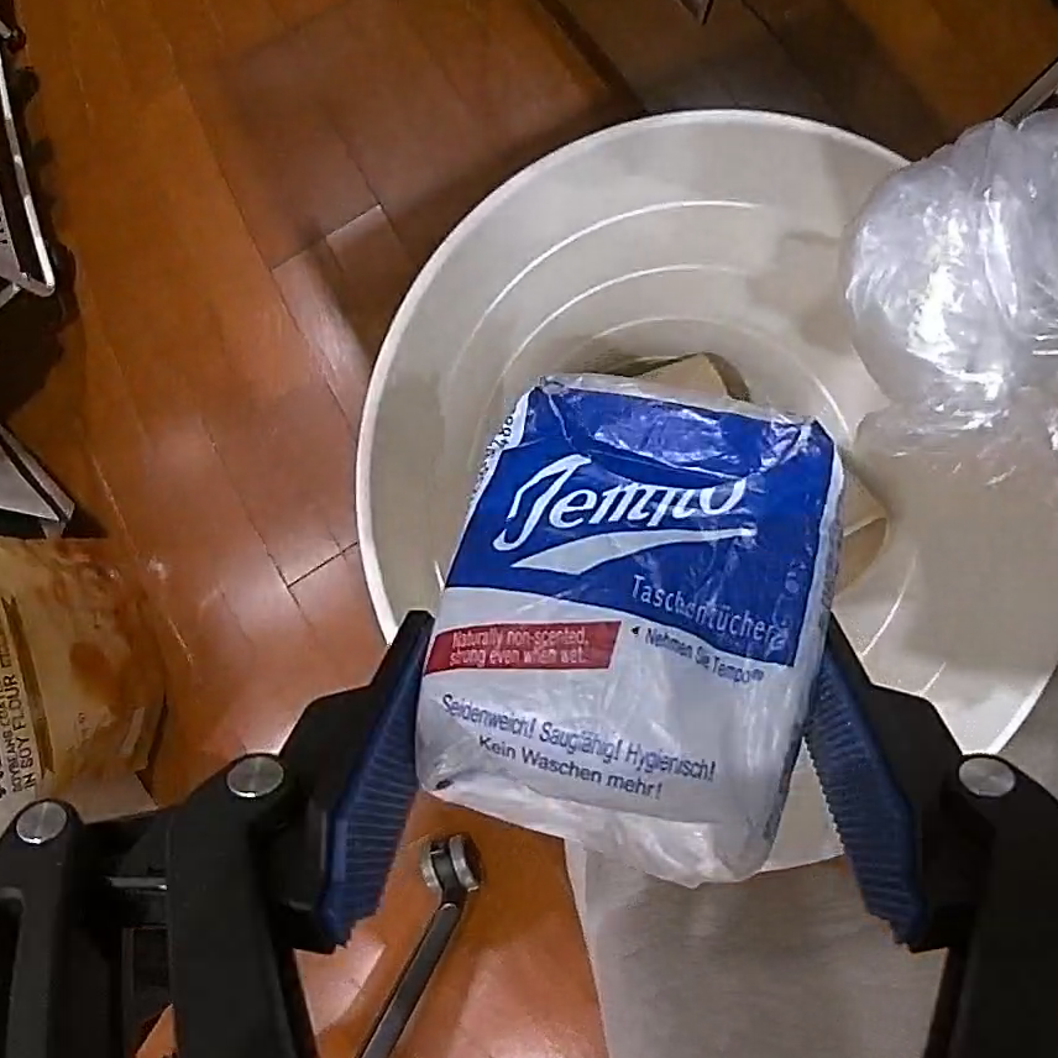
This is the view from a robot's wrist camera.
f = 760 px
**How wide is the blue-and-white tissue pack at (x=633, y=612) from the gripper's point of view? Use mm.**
54

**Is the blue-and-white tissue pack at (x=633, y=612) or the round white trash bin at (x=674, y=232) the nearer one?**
blue-and-white tissue pack

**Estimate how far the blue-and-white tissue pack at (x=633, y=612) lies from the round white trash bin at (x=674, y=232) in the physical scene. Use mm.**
259

